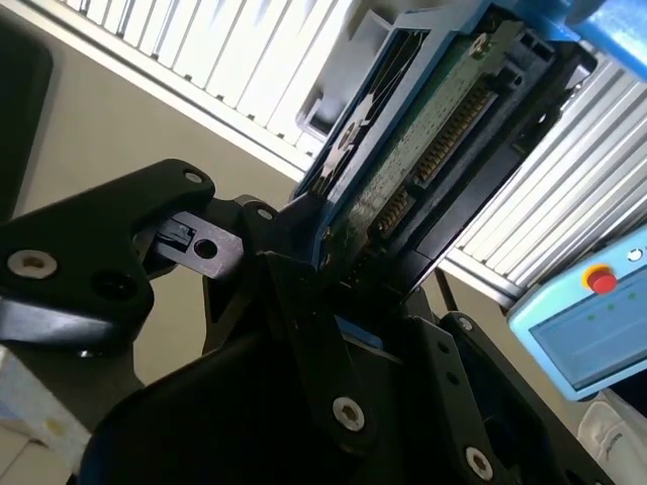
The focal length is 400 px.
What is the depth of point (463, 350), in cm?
11.3
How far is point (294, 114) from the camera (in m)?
0.468
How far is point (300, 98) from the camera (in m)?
0.458
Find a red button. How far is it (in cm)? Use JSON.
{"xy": [601, 280], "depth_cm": 48.1}
